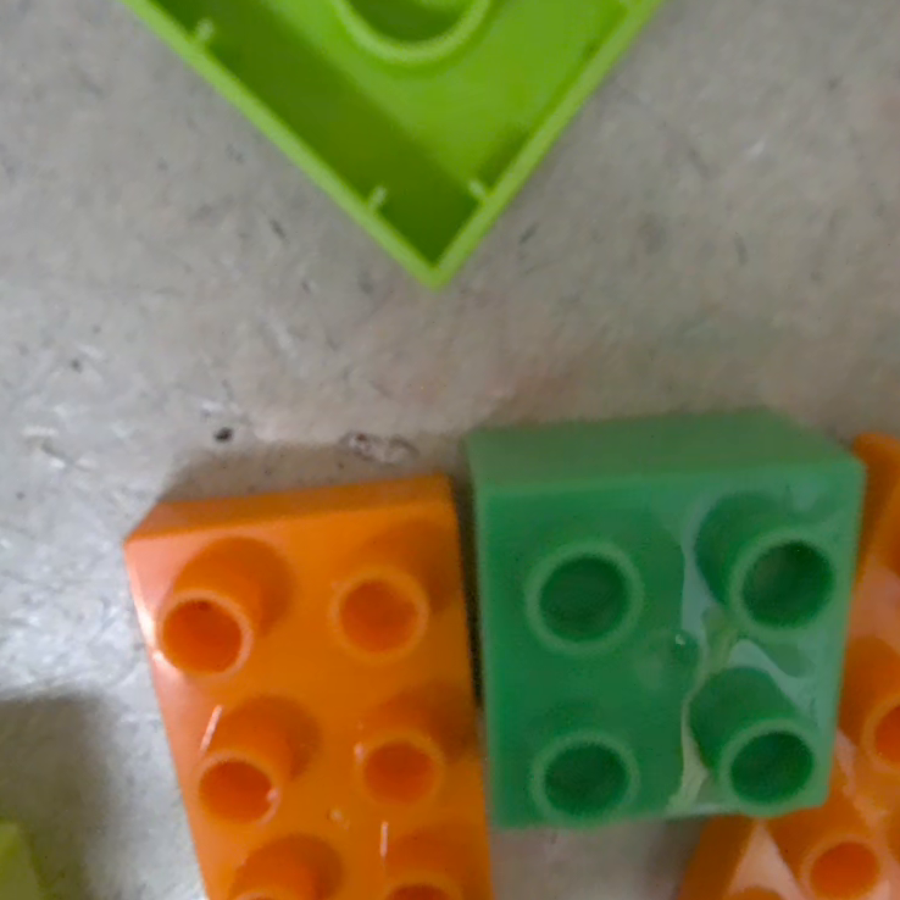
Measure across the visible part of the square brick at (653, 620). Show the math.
Real size ≈ 3.0 cm
Opposite edges: (478, 631), (849, 608)
Size in pixels = √((849 − 478)² + (631 − 608)²) = 372 px
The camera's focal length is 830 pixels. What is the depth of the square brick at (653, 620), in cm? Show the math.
Distance from the camera = focal length × real size / size in pixels = 830 × 3.0 / 372 = 6.7 cm
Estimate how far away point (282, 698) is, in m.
0.081
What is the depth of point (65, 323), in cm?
8.0
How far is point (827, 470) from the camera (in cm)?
6.6
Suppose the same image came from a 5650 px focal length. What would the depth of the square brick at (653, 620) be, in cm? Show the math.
Distance from the camera = focal length × real size / size in pixels = 5650 × 3.0 / 372 = 45.6 cm
